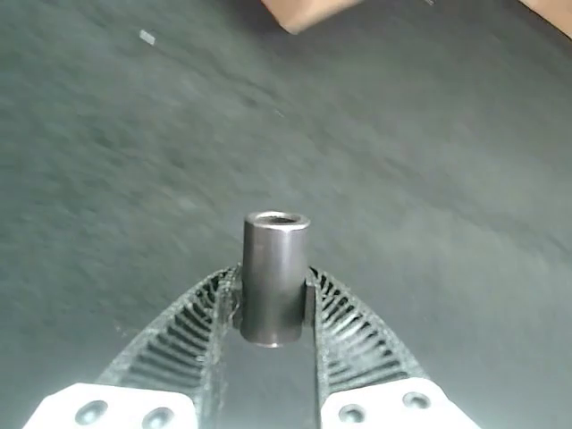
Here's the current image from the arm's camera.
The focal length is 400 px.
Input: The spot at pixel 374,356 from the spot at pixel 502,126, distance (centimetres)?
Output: 25.7
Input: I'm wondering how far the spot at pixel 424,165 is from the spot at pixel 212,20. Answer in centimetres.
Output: 15.4
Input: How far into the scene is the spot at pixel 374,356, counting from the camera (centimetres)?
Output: 9.4
